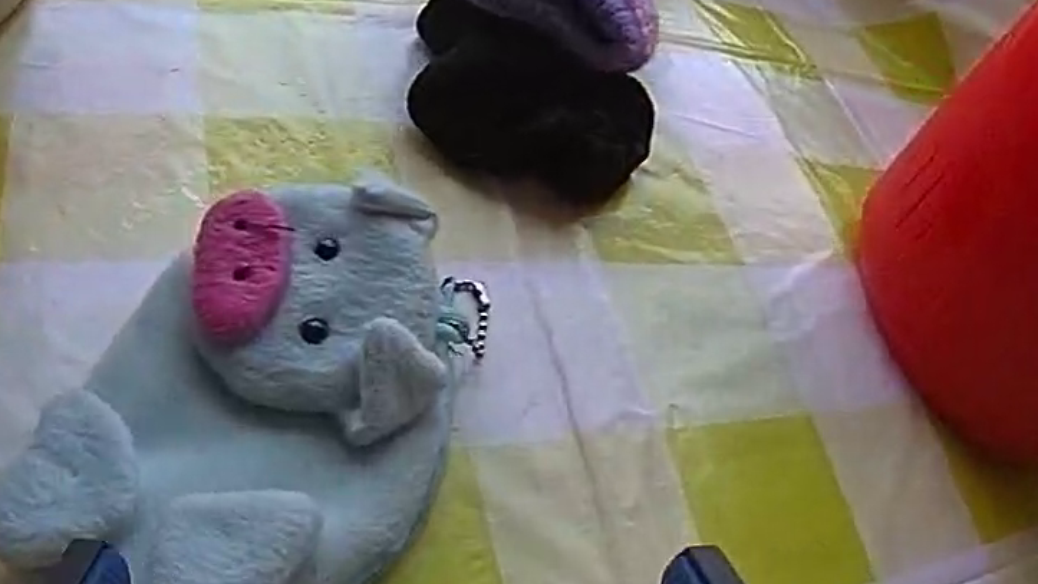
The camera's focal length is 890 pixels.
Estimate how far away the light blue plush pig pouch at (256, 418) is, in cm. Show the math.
Actual span ≈ 7.8 cm
Edge pixels: (132, 316), (410, 545)
Span in the image = √((410 - 132)² + (545 - 316)²) = 360 px
Depth = focal length · actual span / span in the image = 890 · 7.8 / 360 = 19.3 cm
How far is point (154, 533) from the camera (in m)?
0.16
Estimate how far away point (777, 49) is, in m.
0.38
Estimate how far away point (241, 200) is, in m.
0.20
